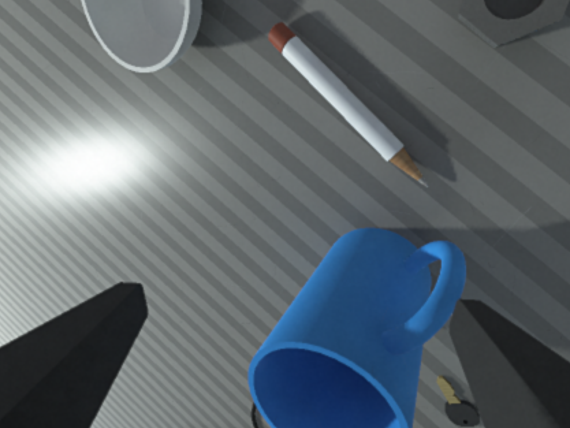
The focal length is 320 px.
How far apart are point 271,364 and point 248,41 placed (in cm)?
19.2

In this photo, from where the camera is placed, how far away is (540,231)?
0.558 ft

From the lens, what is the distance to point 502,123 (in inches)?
6.28

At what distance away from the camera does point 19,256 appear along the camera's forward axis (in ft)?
1.587

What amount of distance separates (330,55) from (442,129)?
7.7cm

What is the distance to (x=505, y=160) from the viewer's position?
0.165 m

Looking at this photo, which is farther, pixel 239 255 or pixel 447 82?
pixel 239 255

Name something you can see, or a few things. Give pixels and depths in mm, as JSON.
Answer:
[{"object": "key", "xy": [458, 406], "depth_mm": 234}, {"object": "mug", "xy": [358, 337], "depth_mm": 130}, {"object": "marker", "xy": [342, 99], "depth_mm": 180}, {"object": "bowl", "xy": [141, 2], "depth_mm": 226}]

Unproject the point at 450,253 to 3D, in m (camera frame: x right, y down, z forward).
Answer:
(0.075, 0.018, 0.142)

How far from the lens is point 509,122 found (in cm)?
15.8

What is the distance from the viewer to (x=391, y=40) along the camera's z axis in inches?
6.63

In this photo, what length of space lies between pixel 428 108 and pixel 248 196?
14.1cm

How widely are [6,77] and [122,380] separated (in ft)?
1.350

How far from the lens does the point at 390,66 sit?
0.569 ft

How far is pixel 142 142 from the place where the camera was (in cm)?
28.4

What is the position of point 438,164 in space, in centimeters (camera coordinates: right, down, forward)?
(8.9, -2.9, 18.1)
